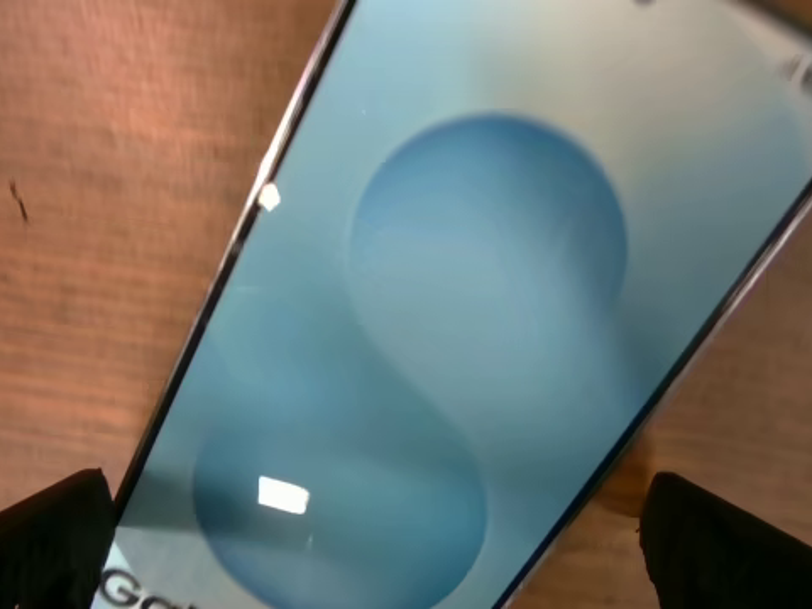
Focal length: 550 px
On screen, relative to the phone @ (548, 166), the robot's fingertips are lower.
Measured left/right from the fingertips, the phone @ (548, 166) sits 26 mm right.
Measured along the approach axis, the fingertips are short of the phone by 16 mm.
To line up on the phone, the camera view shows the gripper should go up.
